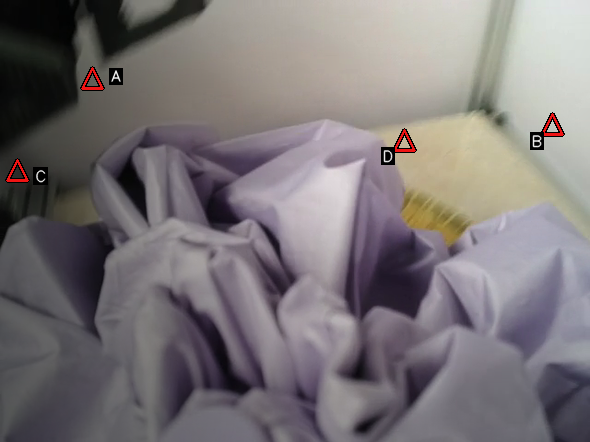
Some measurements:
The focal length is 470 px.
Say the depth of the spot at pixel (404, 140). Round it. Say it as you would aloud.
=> Seventy-two centimetres
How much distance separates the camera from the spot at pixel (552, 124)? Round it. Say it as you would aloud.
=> Sixty-two centimetres
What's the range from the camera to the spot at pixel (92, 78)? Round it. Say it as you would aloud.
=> Fifty-eight centimetres
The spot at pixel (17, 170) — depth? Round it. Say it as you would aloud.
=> Sixty-three centimetres
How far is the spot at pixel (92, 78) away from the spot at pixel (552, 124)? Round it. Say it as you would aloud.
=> Sixty-five centimetres
